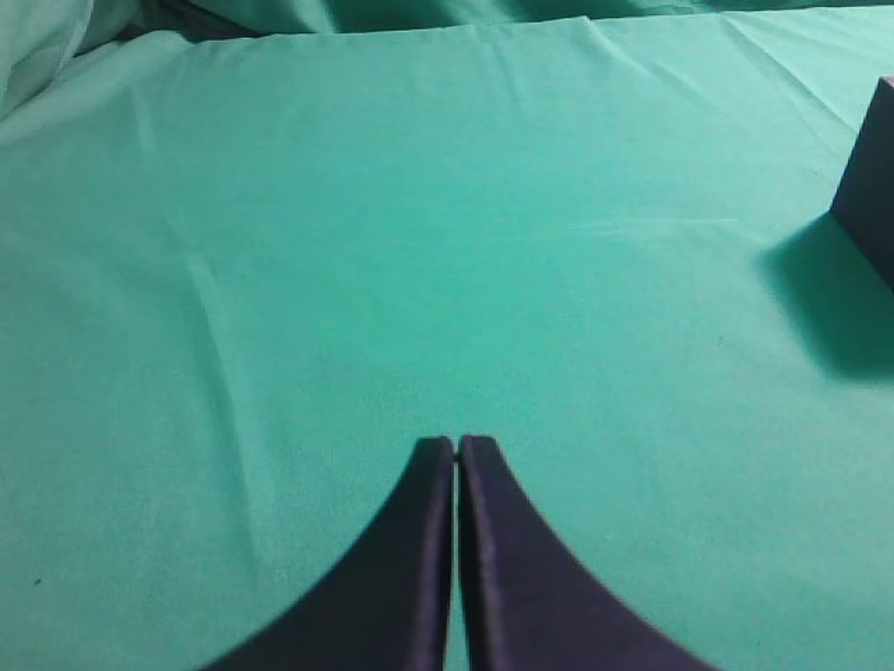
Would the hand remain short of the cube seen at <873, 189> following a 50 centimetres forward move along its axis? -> nope
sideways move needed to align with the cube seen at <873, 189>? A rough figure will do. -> Just about 8 inches right.
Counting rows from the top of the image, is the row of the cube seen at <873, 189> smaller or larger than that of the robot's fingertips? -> The row number is smaller for the cube seen at <873, 189>.
